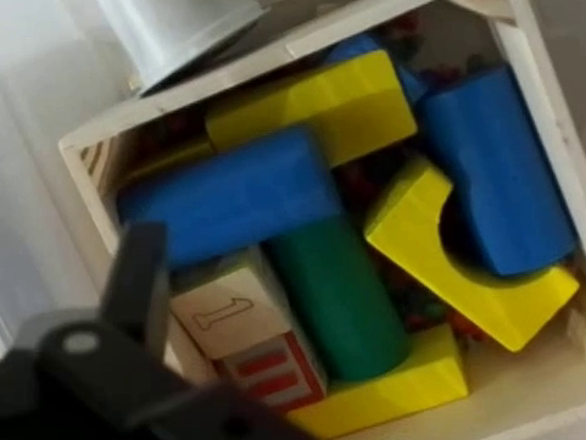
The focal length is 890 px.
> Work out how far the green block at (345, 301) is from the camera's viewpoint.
0.290 m
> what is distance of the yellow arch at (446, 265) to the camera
0.279 m
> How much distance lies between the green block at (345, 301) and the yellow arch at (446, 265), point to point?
0.034 m
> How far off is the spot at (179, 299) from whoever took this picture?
0.270 m
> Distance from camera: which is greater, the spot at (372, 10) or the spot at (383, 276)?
the spot at (383, 276)
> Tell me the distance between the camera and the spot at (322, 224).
0.280 m
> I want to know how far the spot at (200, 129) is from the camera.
0.290 m
